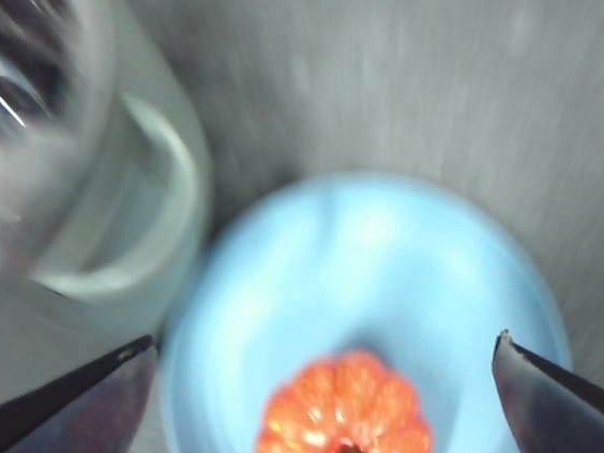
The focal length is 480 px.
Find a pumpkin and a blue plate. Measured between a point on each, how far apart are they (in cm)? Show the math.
Pumpkin: at (347, 417), depth: about 20.3 cm
Blue plate: at (383, 262), depth: about 28.0 cm
Gap in the image plane: about 6.8 cm
Depth gap = 28.0 - 20.3 = 7.7 cm
Straight-line distance = sqrt(gap in the image plane^2 + depth gap^2) = sqrt(6.8^2 + 7.7^2) = 10.3 cm
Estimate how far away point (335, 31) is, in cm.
33.1
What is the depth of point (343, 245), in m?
0.28
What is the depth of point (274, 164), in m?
0.31
